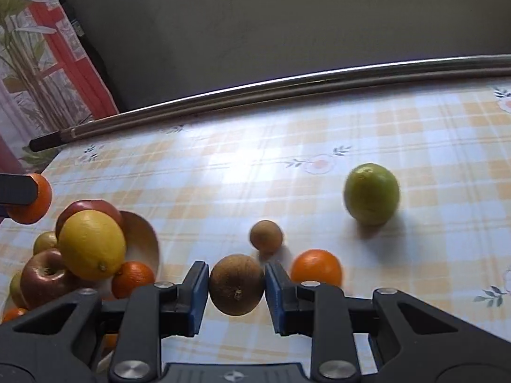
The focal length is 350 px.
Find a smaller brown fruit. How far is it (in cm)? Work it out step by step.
Location: (266, 237)
Endpoints: (255, 224), (278, 250)
Apparent span = √((278 - 255)² + (250 - 224)²) = 35 px
Physical span ≈ 2.7 cm
Distance from the camera = focal length × physical span / apparent span = 350 × 2.7 / 35 = 27.0 cm
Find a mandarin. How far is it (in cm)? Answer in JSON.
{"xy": [44, 197], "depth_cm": 19.1}
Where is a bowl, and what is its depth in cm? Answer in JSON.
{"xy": [145, 237], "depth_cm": 31.7}
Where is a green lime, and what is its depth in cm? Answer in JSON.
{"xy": [371, 193], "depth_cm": 23.7}
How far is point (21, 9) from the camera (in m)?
0.790
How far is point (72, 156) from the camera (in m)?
0.590
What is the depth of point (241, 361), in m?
0.214
